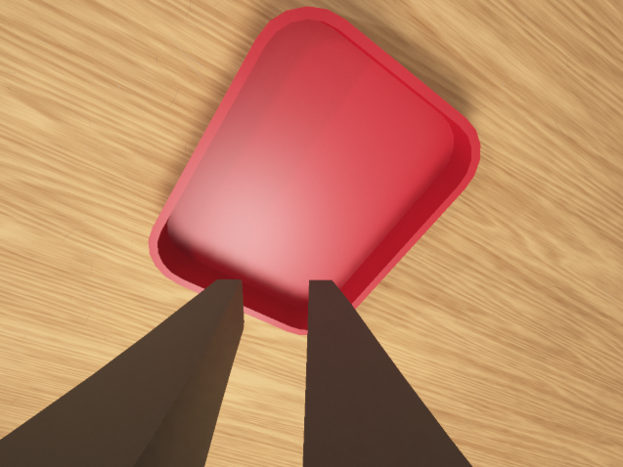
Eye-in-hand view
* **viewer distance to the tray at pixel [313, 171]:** 0.218 m
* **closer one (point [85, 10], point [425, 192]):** point [85, 10]
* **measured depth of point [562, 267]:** 0.274 m
